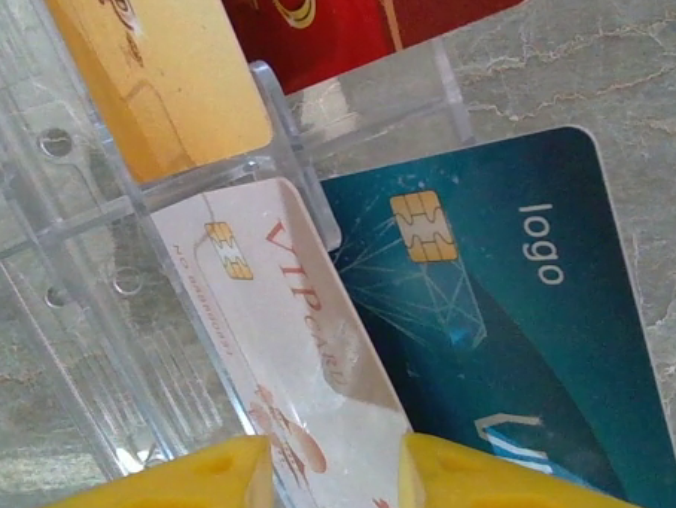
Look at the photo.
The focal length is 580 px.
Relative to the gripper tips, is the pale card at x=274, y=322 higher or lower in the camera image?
Higher.

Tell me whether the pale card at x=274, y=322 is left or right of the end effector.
Left.

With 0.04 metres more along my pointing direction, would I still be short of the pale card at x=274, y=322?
No.

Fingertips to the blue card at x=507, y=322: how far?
35 millimetres.

